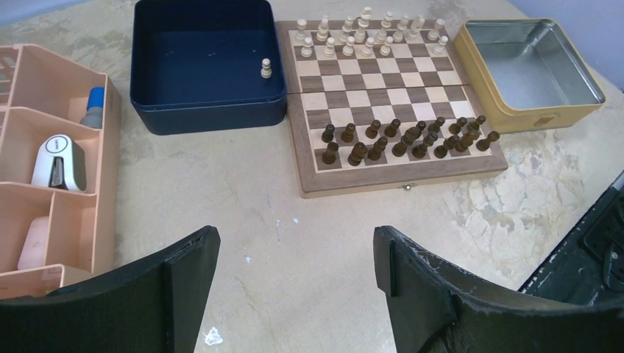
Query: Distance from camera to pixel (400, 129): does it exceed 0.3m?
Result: Yep.
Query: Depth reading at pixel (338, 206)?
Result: 0.40m.
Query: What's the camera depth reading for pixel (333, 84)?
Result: 0.45m.
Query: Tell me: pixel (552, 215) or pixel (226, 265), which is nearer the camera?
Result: Pixel (226, 265).
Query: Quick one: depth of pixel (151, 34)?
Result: 0.47m.
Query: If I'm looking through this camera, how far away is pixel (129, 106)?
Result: 0.42m.
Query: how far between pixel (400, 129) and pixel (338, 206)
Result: 0.14m.
